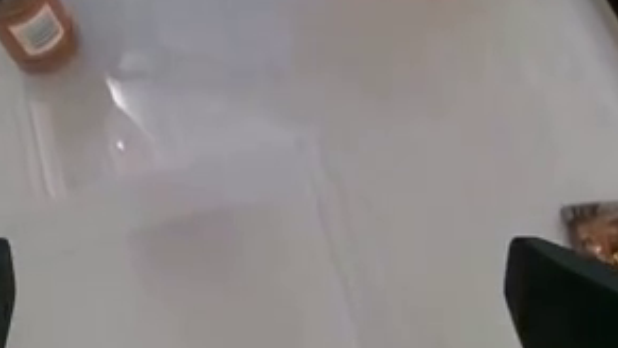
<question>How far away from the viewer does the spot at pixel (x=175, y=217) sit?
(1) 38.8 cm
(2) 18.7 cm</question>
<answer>1</answer>
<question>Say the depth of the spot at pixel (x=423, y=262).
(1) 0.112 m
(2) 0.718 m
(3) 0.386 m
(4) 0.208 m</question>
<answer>3</answer>
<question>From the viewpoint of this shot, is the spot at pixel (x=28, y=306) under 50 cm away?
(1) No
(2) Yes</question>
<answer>2</answer>
